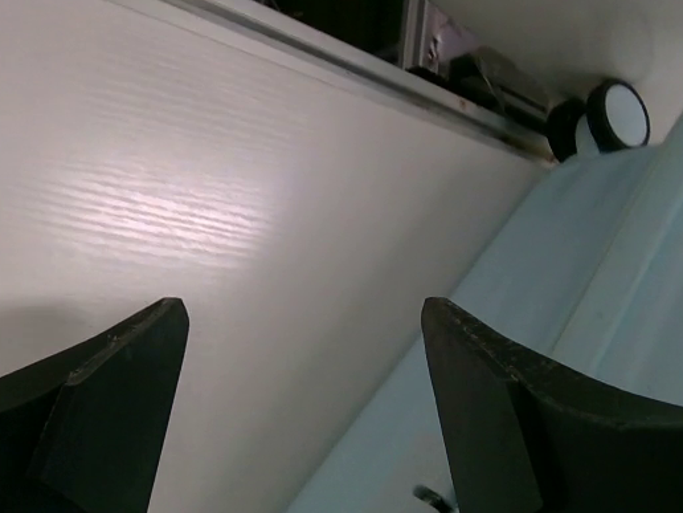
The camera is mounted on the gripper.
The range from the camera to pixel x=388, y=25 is 11.9 inches.
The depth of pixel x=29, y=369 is 3.6 inches.
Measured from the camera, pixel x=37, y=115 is 7.3 inches away.
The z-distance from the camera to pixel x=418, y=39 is 12.5 inches.
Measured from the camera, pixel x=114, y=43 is 7.9 inches away.
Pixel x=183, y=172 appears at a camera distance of 8.7 inches.
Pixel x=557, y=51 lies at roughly 12.6 inches from the camera.
